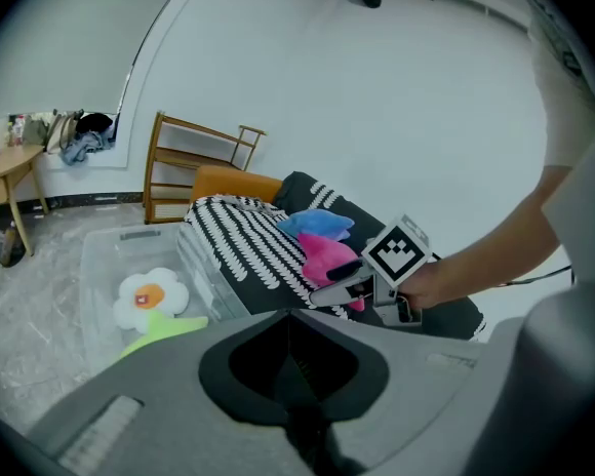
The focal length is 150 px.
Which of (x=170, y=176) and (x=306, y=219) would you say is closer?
(x=306, y=219)

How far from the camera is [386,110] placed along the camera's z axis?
29.02 inches

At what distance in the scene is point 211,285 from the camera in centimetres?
52.6

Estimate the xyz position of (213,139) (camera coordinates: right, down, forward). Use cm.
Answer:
(-70.9, -84.5, 106.8)

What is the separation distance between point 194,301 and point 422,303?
0.82 m

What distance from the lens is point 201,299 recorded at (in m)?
0.59

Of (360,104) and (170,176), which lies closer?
(360,104)

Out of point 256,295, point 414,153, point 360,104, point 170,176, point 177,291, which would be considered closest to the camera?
point 256,295

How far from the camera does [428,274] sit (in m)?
0.17

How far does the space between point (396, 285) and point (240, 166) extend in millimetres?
1568

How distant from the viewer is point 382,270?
17.8cm

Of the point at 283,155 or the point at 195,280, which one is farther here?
the point at 283,155

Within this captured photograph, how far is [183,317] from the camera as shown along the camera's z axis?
21.20 inches

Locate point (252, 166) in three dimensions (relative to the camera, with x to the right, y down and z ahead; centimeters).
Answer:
(-42.3, -68.1, 134.5)

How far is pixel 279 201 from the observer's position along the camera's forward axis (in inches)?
41.03

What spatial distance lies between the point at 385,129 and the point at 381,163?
0.23m

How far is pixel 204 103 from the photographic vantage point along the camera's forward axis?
0.82 metres

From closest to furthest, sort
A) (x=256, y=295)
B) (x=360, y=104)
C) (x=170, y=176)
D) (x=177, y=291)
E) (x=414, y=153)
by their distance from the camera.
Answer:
(x=256, y=295) < (x=177, y=291) < (x=414, y=153) < (x=360, y=104) < (x=170, y=176)

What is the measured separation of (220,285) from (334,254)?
420mm

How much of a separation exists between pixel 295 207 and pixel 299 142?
547mm

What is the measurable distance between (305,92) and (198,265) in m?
1.49

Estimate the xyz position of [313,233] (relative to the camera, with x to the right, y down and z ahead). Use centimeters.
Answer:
(6.7, -1.9, 64.3)

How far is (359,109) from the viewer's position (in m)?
0.82
